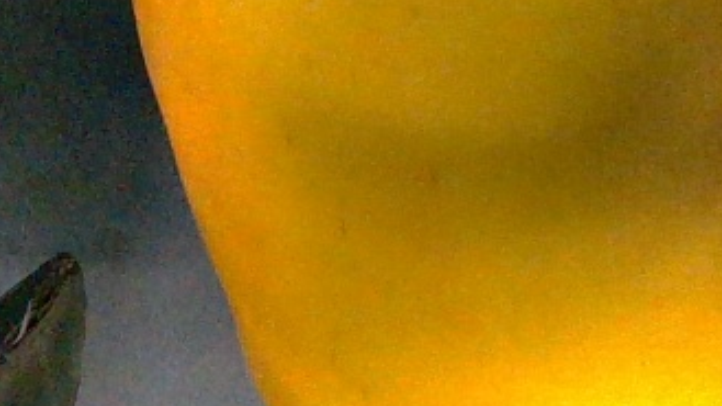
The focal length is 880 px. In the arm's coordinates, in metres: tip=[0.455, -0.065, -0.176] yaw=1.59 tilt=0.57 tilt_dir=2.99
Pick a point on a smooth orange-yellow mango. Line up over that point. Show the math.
Smooth orange-yellow mango: at (437, 108)
Where the gripper would land: (440, 292)
Error right in the picture ≈ -0.007 m
Error up in the picture ≈ 0.020 m
Picture right, in the arm's axes = (cos(yaw), sin(yaw)) = (cos(1.59), sin(1.59)) = (-0.019, 1.000)
Picture up, in the arm's axes = (-sin(yaw), cos(yaw)) = (-1.000, -0.019)
Move = error right * picture right + error up * picture up = -0.007 * (-0.019, 1.000) + 0.020 * (-1.000, -0.019) = (-0.020, -0.007) m
New position = tip + move = (0.455, -0.065) + (-0.020, -0.007) = (0.435, -0.072) m
Distance to move = sqrt((-0.020)^2 + (-0.007)^2) = 0.021 m
Lined up before moving (within 0.02 m)? 0.021 >= 0.02, so no
